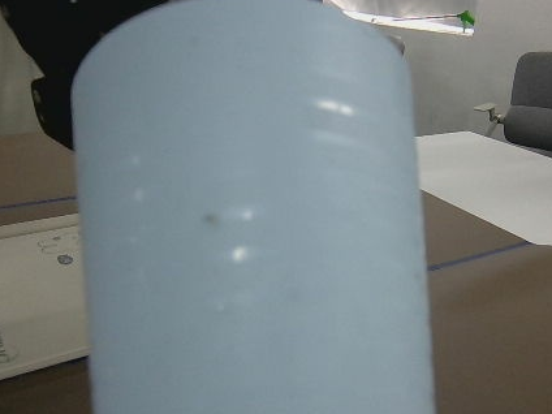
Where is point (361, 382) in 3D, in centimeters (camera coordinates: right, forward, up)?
(1.5, 10.8, -3.1)

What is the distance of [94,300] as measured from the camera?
0.122 m

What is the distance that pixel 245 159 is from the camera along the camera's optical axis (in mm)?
109

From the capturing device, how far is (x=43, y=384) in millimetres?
505

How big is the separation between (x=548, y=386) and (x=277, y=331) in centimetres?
49.9

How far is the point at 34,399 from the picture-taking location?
49.0 cm

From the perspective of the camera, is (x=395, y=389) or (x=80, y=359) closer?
(x=395, y=389)

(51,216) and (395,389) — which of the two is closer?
(395,389)

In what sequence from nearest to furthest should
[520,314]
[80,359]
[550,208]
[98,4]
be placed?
[98,4] < [80,359] < [520,314] < [550,208]

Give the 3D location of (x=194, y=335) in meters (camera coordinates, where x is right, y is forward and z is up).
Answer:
(-0.014, 0.106, -0.022)

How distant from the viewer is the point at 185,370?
0.105 meters

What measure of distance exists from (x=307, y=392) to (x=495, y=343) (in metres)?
0.530

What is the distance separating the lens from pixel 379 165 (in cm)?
12.2

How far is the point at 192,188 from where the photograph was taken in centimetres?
10.9

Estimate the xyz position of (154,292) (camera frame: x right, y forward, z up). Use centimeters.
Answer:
(-2.2, 11.0, -1.5)

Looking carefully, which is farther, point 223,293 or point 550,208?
point 550,208

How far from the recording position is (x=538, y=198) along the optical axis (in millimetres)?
1262

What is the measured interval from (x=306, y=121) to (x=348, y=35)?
2.4cm

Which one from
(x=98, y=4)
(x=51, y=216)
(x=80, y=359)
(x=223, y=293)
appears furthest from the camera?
(x=51, y=216)

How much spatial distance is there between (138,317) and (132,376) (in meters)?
0.011

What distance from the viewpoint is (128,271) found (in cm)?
11.4

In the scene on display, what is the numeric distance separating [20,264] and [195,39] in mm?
651
